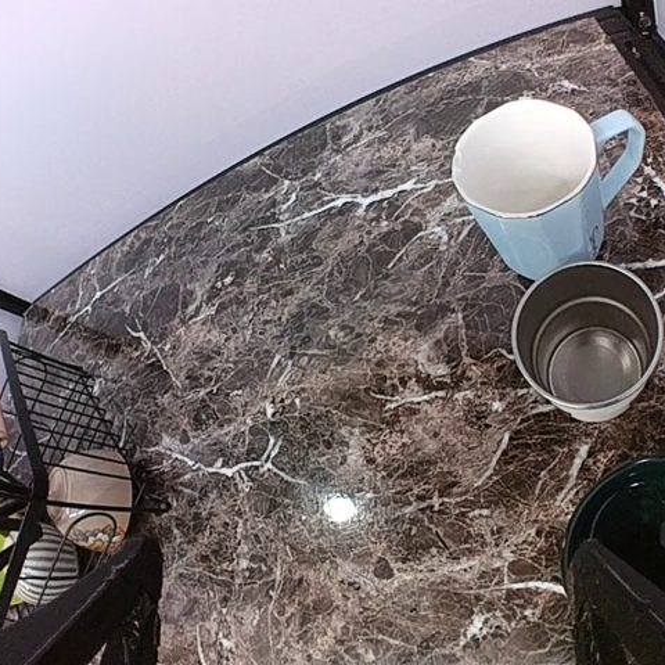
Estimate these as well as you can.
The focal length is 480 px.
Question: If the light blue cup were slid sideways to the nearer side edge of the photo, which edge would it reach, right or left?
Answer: right

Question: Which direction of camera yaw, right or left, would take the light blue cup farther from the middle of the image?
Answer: left

